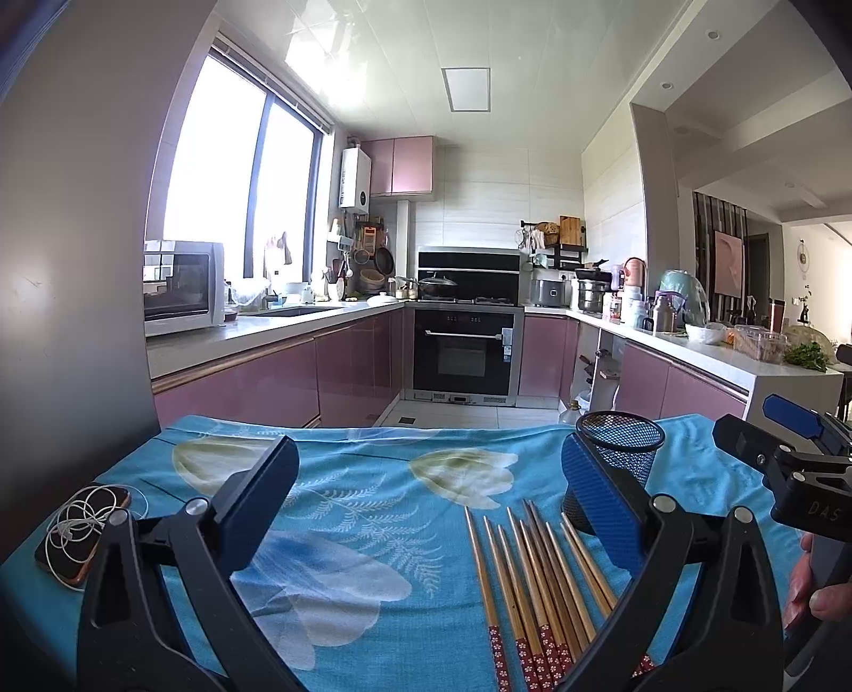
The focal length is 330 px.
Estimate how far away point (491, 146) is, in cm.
264.9
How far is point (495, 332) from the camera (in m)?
2.42
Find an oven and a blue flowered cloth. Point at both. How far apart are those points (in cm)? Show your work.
Oven: at (466, 347), depth: about 248.4 cm
Blue flowered cloth: at (359, 585), depth: about 19.1 cm
Gap across the image: about 36.5 cm
Depth gap = 248.4 - 19.1 = 229.3 cm
Total distance = sqrt(gap across the image^2 + depth gap^2) = sqrt(36.5^2 + 229.3^2) = 232.2 cm
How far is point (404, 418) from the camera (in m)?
2.26
